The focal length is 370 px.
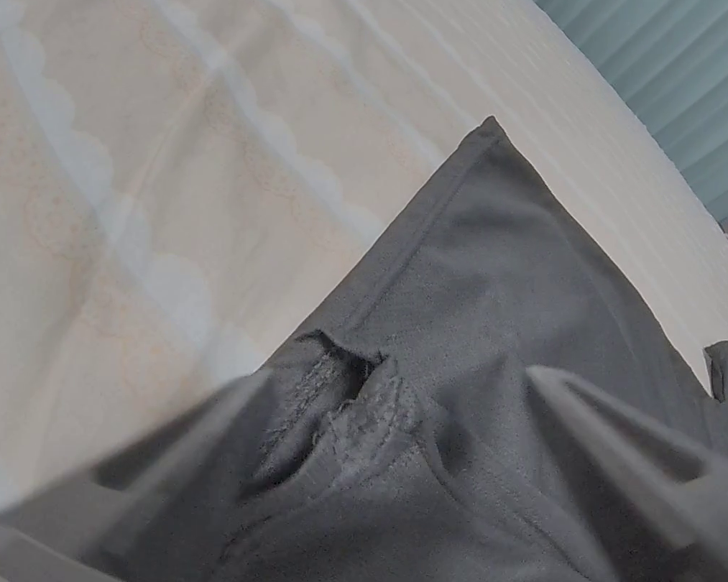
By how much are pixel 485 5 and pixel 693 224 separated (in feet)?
2.23

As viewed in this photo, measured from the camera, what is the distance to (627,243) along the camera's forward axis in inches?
12.87

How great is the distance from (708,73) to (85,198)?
1.76 metres

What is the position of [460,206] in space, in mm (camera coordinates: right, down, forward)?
(50, -43, 187)

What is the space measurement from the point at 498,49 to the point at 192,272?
43.9 centimetres

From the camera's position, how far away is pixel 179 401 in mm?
100

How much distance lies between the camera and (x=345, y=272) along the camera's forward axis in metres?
0.14

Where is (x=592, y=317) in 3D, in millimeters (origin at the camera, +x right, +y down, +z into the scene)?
(124, 20, 188)

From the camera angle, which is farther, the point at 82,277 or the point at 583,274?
the point at 583,274

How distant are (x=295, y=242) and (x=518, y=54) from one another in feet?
1.55

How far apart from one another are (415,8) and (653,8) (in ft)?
4.49

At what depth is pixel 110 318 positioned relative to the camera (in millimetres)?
97

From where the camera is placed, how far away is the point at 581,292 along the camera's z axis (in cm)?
19.0

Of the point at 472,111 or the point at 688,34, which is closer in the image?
the point at 472,111

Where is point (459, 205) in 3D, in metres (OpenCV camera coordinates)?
(0.050, -0.044, 0.187)

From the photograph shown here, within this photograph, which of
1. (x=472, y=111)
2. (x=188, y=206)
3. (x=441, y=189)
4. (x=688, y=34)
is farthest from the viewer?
(x=688, y=34)

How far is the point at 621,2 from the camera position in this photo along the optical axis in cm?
90.2

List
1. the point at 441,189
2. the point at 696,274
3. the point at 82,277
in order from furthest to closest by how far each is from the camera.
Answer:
the point at 696,274 → the point at 441,189 → the point at 82,277

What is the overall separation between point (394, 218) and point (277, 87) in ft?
0.28

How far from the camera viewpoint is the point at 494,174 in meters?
0.22

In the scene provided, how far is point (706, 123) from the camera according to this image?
1.02 metres

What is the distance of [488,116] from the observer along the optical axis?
26.2cm

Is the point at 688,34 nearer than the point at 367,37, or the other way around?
the point at 367,37
